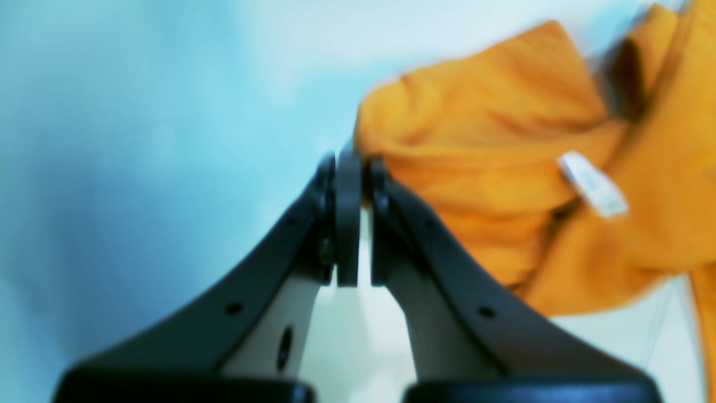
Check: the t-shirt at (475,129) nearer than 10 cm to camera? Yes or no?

No.

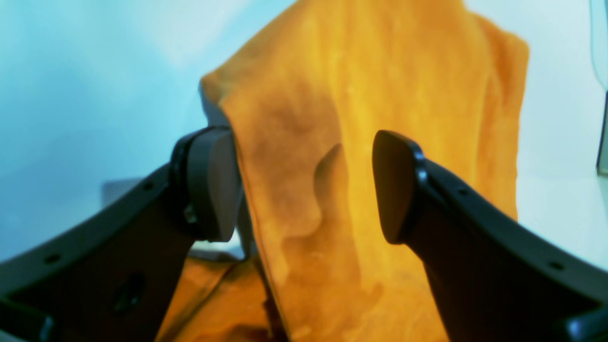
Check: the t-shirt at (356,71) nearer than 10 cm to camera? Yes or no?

No.

